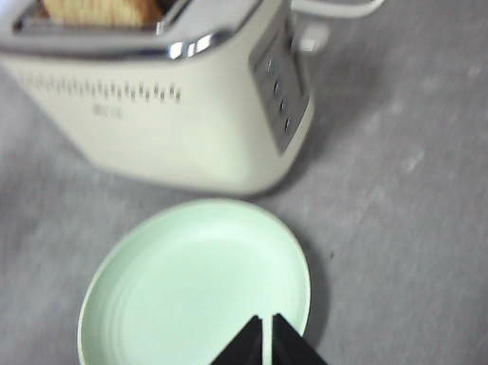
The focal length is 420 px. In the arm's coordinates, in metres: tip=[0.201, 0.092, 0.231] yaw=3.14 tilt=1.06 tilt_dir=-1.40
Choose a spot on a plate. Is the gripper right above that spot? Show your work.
Plate: pixel (208, 264)
Going straight down, the gripper lands: below the picture
Offset right in the picture ≈ -0.113 m
Offset up in the picture ≈ 0.160 m
Picture right, in the arm's axes = (cos(yaw), sin(yaw)) = (cos(3.14), sin(3.14)) = (-1.000, 0.002)
Picture up, in the arm's axes = (-sin(yaw), cos(yaw)) = (-0.002, -1.000)
Move = offset right × picture right + offset up × picture up = -0.113 × (-1.000, 0.002) + 0.160 × (-0.002, -1.000) = (0.113, -0.160) m
New position = tip + move = (0.201, 0.092) + (0.113, -0.160) = (0.314, -0.068) m
Length of the move = √(0.113² + (-0.160)²) = 0.196 m
Lined up (within 0.02 m)? 0.196 ≥ 0.02, so no
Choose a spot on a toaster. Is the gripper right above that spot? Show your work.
Toaster: pixel (193, 99)
Going straight down, the gripper lands: below the picture
Offset right in the picture ≈ -0.071 m
Offset up in the picture ≈ 0.208 m
Picture right, in the arm's axes = (cos(yaw), sin(yaw)) = (cos(3.14), sin(3.14)) = (-1.000, 0.002)
Picture up, in the arm's axes = (-sin(yaw), cos(yaw)) = (-0.002, -1.000)
Move = offset right × picture right + offset up × picture up = -0.071 × (-1.000, 0.002) + 0.208 × (-0.002, -1.000) = (0.071, -0.208) m
New position = tip + move = (0.201, 0.092) + (0.071, -0.208) = (0.272, -0.116) m
Length of the move = √(0.071² + (-0.208)²) = 0.220 m
Lined up (within 0.02 m)? 0.220 ≥ 0.02, so no
